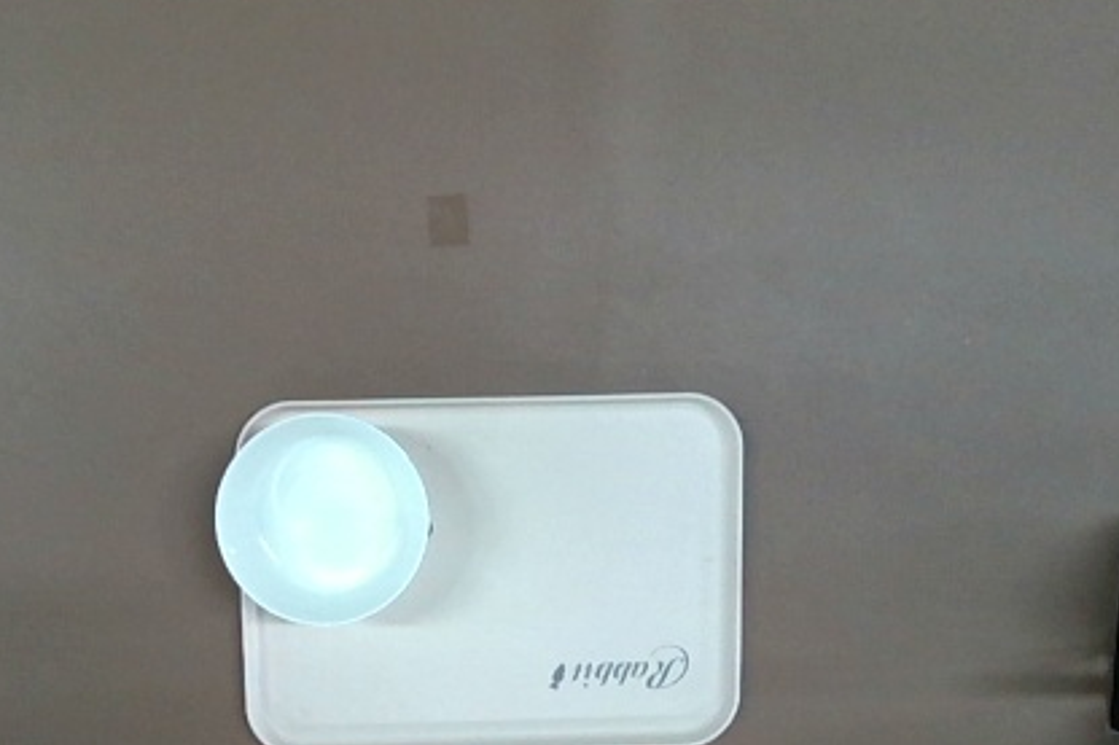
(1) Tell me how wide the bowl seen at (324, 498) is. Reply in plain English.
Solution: The real-world width of the bowl seen at (324, 498) is close to 12.0 cm.
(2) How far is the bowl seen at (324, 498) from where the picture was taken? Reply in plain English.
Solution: The z-distance from the camera to the bowl seen at (324, 498) is 61.6 cm.
